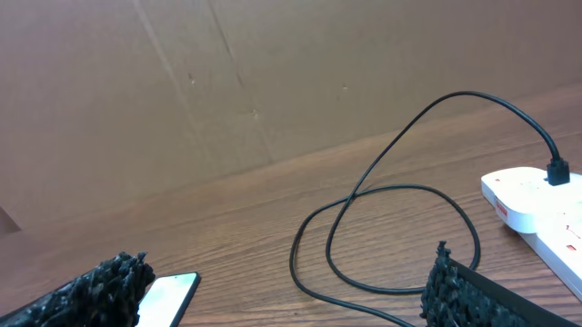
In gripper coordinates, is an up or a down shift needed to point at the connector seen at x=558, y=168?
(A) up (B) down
B
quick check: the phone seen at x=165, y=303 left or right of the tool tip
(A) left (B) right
A
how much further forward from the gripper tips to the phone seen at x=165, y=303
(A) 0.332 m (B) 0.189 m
B
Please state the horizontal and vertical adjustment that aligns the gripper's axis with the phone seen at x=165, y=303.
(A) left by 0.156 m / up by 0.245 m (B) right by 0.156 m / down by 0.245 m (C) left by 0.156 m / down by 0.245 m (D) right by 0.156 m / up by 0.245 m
C
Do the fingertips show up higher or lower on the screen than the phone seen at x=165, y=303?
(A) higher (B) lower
A
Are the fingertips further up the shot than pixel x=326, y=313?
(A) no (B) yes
B
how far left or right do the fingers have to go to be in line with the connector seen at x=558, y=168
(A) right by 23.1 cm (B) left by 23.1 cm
A
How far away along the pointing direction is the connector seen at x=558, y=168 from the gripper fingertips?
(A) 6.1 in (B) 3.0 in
A
